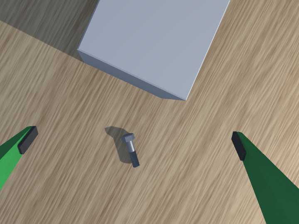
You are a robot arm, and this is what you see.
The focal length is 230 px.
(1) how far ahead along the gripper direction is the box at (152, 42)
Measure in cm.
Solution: 3.3 cm
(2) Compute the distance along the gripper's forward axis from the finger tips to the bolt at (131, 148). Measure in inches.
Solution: 1.8 in
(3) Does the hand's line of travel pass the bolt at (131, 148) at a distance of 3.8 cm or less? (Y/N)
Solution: N
